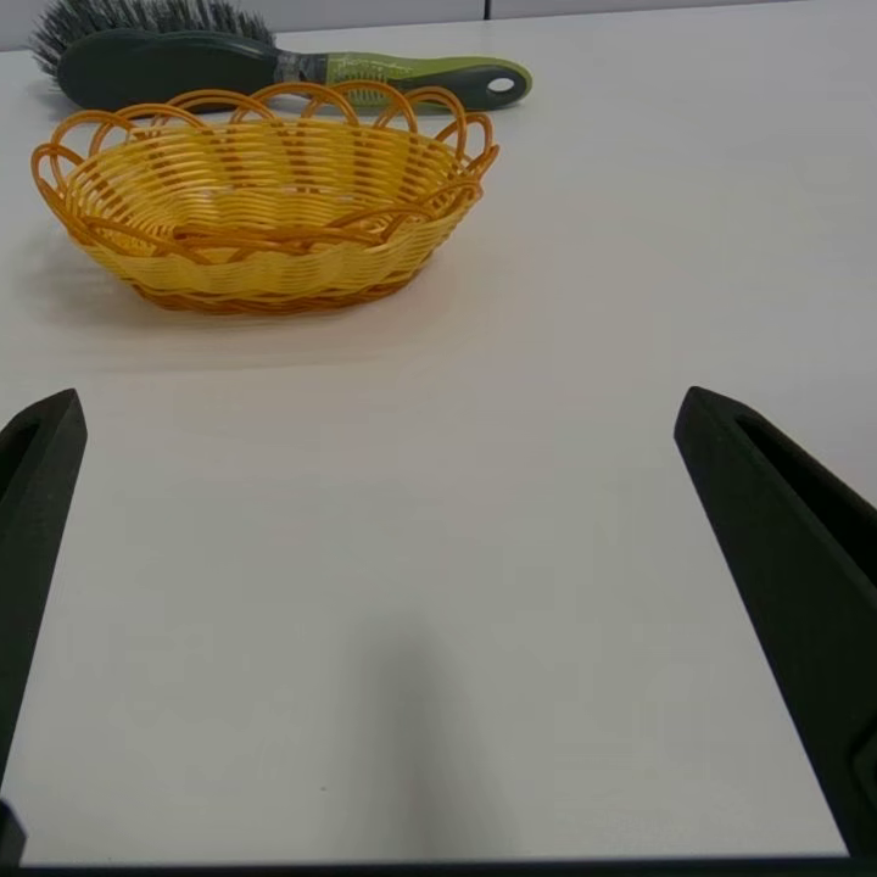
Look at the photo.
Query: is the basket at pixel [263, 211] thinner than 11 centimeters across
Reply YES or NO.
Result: NO
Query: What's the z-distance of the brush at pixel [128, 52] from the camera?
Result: Depth: 44.9 centimeters.
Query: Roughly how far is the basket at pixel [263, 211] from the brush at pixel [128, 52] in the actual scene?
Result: Somewhere around 17.9 centimeters.
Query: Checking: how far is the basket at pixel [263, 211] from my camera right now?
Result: Maybe 35.0 centimeters.
